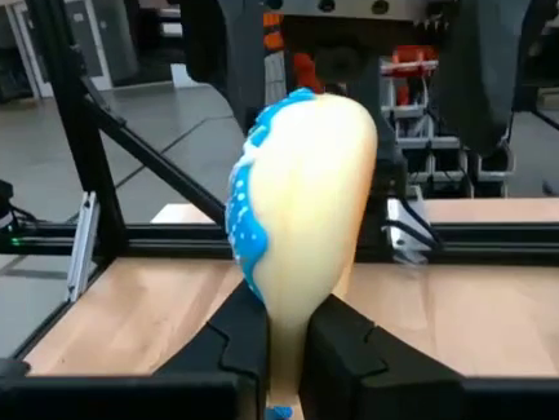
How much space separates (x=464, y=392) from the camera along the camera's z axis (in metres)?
0.037

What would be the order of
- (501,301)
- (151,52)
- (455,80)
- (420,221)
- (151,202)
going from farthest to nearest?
1. (151,202)
2. (420,221)
3. (501,301)
4. (151,52)
5. (455,80)

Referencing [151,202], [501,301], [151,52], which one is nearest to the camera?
[151,52]

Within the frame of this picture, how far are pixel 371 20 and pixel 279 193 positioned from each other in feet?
0.400

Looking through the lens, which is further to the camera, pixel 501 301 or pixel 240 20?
pixel 501 301

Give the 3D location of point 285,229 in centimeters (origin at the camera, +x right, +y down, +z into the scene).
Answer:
(0.1, 0.4, 8.5)

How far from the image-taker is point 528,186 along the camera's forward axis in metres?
2.441

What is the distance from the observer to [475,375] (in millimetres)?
370

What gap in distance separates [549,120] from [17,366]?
3.876m

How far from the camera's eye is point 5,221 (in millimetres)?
653

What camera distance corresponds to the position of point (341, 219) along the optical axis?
88 mm

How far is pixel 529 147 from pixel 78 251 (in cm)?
312.9

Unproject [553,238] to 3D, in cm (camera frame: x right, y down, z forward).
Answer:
(32.0, 3.4, 52.5)

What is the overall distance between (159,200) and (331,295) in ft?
8.759

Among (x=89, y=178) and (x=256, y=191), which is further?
(x=89, y=178)

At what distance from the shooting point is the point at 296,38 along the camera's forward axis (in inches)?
7.39

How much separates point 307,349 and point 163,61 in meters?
0.146

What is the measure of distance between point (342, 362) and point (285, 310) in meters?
0.021

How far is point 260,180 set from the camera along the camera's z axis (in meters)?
0.089

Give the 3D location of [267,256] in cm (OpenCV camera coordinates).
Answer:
(-0.3, 0.9, 8.5)

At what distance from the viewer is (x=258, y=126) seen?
0.326 feet

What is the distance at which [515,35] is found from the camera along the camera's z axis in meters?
0.122

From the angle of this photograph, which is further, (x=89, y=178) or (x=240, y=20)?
(x=89, y=178)
